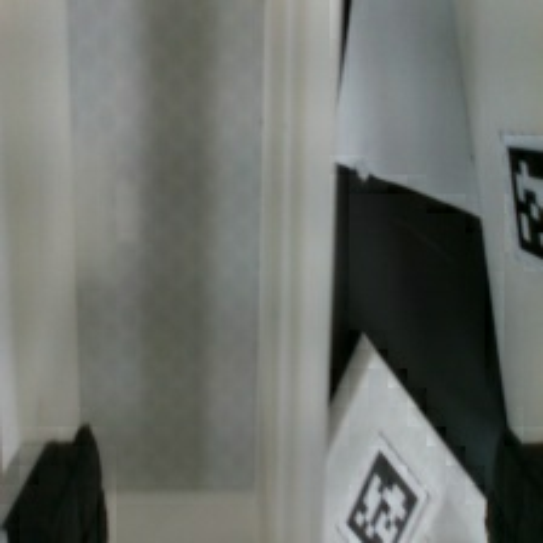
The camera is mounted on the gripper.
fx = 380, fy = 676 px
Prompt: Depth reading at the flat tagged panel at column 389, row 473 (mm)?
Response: 139mm

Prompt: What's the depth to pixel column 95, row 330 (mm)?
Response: 135mm

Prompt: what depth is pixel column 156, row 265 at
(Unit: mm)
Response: 134mm

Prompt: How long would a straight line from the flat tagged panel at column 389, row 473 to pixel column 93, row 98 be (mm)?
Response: 125mm

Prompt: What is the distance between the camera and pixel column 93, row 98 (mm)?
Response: 126mm

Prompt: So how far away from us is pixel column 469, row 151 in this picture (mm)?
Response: 141mm

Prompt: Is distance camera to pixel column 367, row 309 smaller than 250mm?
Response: yes

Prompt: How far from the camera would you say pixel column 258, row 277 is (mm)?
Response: 139mm

